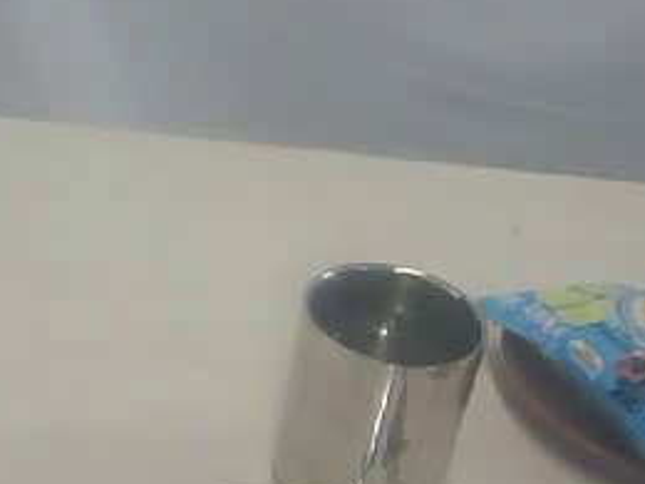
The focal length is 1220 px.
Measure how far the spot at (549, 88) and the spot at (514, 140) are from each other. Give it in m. From the spot at (549, 88) to the spot at (514, 140) it is 0.06 meters.
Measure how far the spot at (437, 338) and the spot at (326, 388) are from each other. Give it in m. From the spot at (437, 338) to the spot at (326, 388) it is 0.06 meters.
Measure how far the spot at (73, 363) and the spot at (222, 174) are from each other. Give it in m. From the spot at (73, 363) to the spot at (222, 174) it is 0.21 meters.
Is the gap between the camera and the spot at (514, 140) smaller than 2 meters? Yes.
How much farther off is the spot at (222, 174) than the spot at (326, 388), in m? In this image, the spot at (222, 174) is behind the spot at (326, 388) by roughly 0.27 meters.
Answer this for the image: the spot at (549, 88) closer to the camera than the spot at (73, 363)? No.
